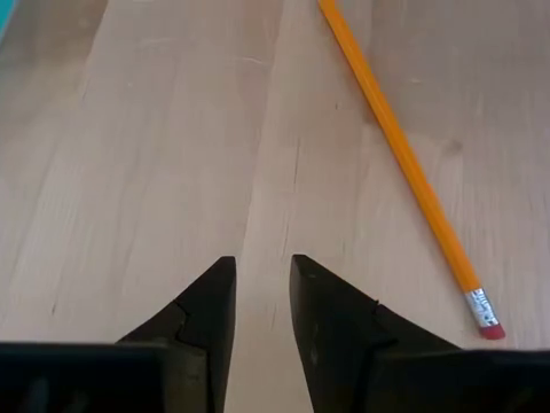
Tell me if the tool tip is pointed at the orange pencil at (490, 327) with no more than 50mm of miss. Answer yes or no. no
How much more forward travel do the fingers need to be level with the orange pencil at (490, 327)? Roughly is fine. Tell me briefly. 26mm from the fingertips.
